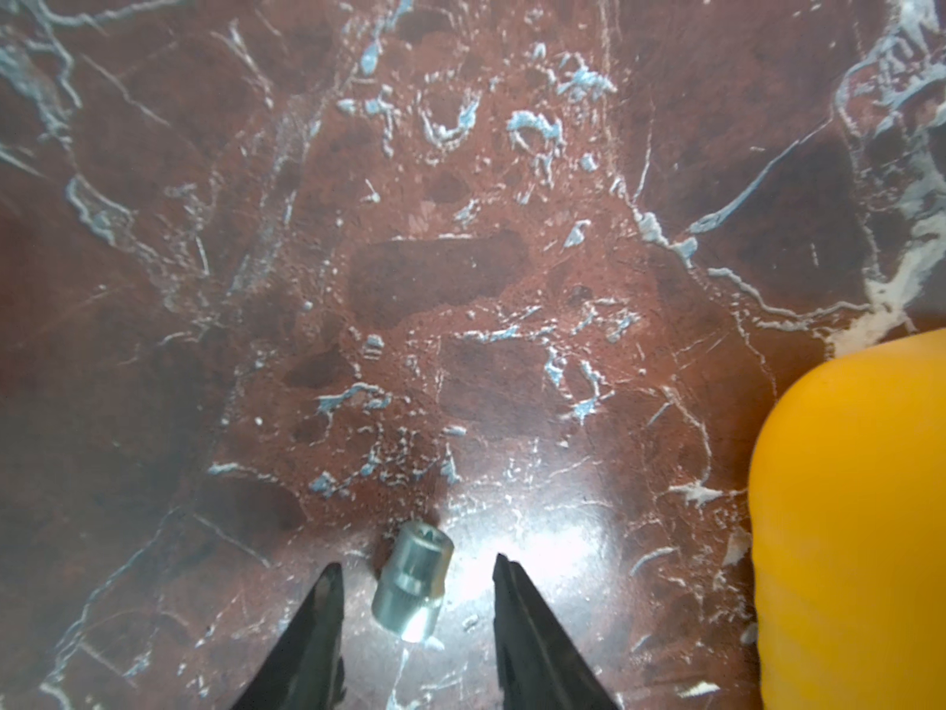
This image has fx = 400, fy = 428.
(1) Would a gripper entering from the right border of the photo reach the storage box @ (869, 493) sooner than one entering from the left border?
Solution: yes
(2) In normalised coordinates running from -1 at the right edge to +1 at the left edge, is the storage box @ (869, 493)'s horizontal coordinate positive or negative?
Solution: negative
